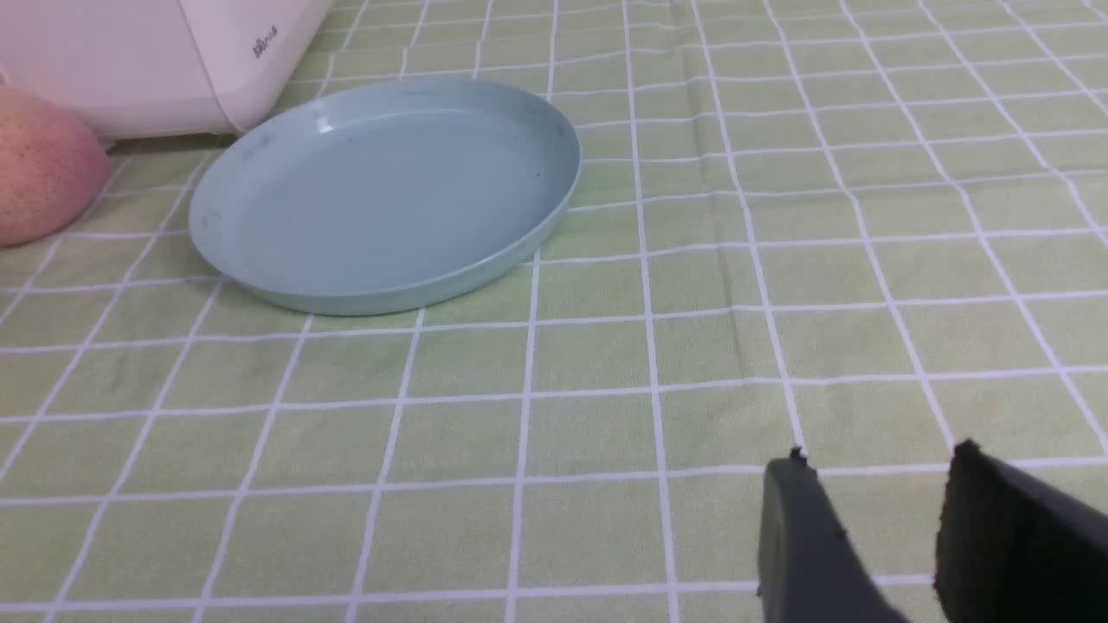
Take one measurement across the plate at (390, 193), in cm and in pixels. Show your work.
Physical size ≈ 18.2 cm
Edge pixels: (191, 232), (580, 164)
Size in pixels = √((580 − 191)² + (232 − 164)²) = 395 px
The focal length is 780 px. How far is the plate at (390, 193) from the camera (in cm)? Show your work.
Distance = focal length × physical size ÷ size in pixels = 780 × 18.2 ÷ 395 = 35.9 cm
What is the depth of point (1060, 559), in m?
0.08
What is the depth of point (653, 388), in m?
0.29
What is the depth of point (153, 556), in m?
0.26
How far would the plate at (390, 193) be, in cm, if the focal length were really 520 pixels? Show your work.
Distance = focal length × physical size ÷ size in pixels = 520 × 18.2 ÷ 395 = 24.0 cm
